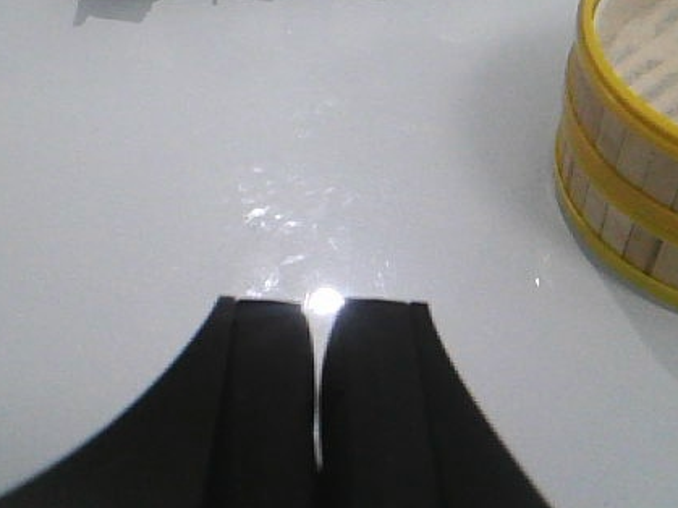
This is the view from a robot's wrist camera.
The distance from the camera to the spot at pixel (505, 107) is 56.5 cm.
The distance from the camera to the spot at pixel (112, 500) is 7.1 cm.
The distance from the camera to the spot at pixel (549, 351) is 46.0 cm.
The distance from the camera to the spot at pixel (329, 180) is 54.5 cm.
The distance from the camera to the spot at pixel (316, 241) is 51.7 cm.
The distance from the camera to the spot at pixel (377, 156) is 55.2 cm.
The z-distance from the camera to the spot at pixel (479, 118) is 56.1 cm.
